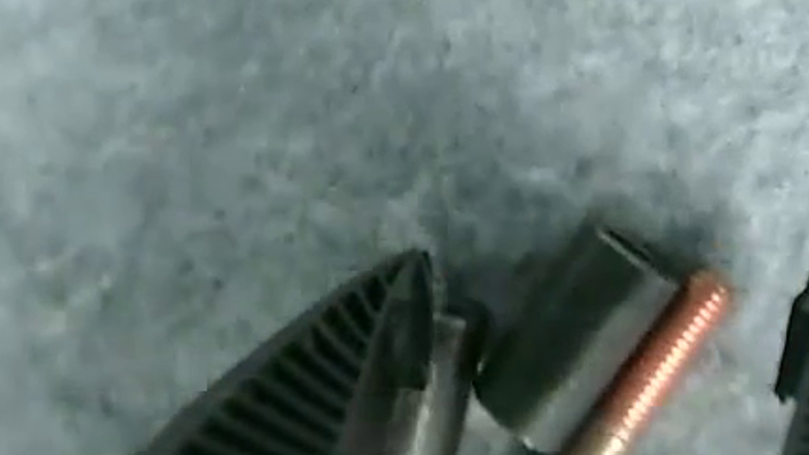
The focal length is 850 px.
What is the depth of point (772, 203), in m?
0.137
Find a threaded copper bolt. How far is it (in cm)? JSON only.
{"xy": [621, 422], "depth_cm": 13.3}
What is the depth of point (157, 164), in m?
0.161
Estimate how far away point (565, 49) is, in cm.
14.6
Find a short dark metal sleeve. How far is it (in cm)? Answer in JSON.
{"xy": [565, 335], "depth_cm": 13.0}
